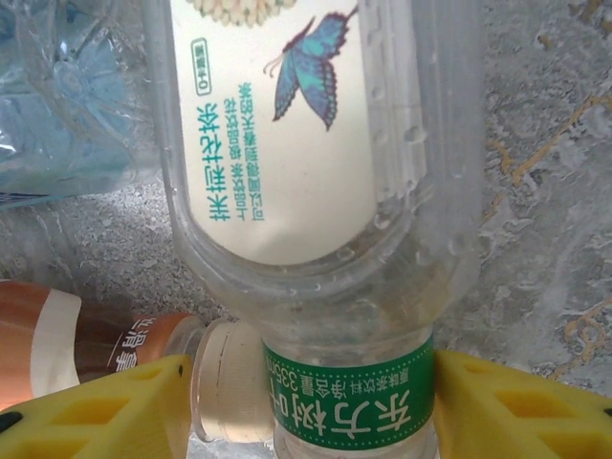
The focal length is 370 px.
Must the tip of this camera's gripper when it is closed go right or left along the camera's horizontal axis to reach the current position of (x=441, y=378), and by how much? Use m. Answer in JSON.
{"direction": "right", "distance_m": 0.029}

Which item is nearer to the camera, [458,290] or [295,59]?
[295,59]

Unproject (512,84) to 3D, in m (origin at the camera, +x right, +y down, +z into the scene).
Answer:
(0.053, -0.038, 0.096)

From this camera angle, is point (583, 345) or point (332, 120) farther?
point (583, 345)

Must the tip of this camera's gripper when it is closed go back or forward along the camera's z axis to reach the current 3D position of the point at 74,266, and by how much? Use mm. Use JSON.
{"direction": "forward", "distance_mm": 50}

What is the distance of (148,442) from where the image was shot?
68mm

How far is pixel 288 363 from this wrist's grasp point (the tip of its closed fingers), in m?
0.02

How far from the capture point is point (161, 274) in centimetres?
13.2

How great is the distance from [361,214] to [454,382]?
1.79 inches

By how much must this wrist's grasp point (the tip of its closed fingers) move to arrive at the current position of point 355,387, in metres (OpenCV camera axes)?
(0.008, -0.004, -0.020)

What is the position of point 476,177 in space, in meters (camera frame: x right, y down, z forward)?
(0.045, -0.014, 0.100)

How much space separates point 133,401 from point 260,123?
55 mm

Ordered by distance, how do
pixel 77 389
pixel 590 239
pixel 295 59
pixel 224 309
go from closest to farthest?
pixel 295 59 < pixel 77 389 < pixel 590 239 < pixel 224 309

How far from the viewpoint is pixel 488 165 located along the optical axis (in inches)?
3.92

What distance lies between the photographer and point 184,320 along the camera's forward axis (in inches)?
4.53

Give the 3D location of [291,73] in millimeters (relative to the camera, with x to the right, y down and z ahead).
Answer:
(-2, -21, 51)

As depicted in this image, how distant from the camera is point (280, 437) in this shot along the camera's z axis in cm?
8.8

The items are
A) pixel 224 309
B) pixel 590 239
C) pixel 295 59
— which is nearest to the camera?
pixel 295 59

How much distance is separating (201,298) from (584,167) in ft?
0.39

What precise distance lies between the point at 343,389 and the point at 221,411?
0.116 ft

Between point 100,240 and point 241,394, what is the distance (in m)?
0.09

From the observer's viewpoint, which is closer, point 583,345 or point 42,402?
point 42,402

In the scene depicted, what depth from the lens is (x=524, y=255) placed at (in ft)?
0.33

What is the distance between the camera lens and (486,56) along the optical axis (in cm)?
9.7

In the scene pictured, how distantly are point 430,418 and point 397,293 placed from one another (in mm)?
45

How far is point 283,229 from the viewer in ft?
0.19

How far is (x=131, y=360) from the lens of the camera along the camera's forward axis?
0.329ft
